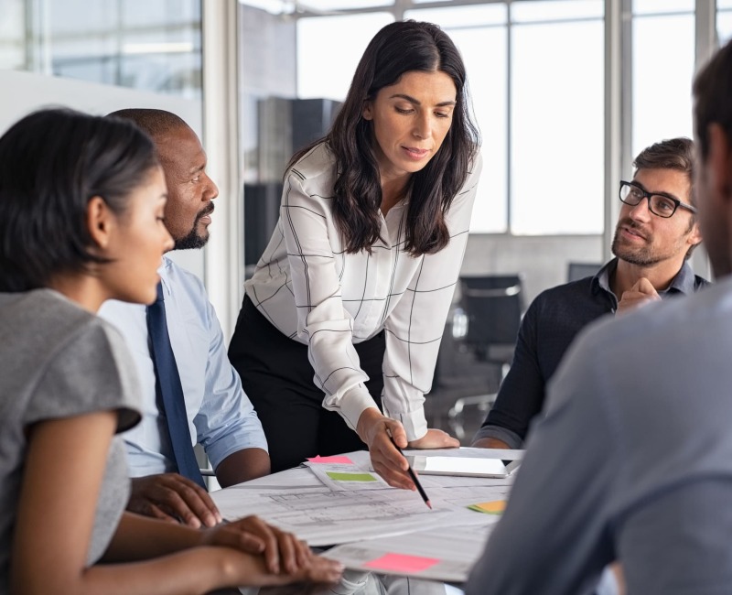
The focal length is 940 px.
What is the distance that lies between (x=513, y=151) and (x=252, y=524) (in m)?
3.15

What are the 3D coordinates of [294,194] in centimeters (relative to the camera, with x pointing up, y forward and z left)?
(24, 216, 16)

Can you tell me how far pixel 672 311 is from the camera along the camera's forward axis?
0.67 meters

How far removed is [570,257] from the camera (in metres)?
4.08

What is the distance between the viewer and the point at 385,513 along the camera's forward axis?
146cm

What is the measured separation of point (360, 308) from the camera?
7.55 feet

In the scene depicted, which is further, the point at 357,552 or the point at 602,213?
the point at 602,213

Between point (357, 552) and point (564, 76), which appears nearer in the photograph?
point (357, 552)

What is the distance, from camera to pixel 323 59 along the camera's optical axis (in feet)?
14.4

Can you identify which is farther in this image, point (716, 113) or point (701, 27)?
point (701, 27)

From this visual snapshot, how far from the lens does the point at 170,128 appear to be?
207 cm

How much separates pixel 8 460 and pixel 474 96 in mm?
3407

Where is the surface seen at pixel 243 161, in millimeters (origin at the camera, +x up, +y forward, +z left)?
(652, 4520, 586)

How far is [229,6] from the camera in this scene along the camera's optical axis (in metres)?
4.45

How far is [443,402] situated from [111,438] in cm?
364

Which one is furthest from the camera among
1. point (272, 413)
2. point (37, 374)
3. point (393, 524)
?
point (272, 413)

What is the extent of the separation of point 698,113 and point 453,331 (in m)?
3.67

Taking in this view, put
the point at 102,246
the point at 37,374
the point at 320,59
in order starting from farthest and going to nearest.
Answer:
the point at 320,59, the point at 102,246, the point at 37,374

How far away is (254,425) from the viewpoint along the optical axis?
2.15 m

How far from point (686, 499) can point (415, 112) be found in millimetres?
1623

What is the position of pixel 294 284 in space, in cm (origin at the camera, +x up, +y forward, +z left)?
(3, 213, 16)

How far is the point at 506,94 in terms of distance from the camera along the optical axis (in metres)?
4.09

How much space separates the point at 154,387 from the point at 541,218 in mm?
2651
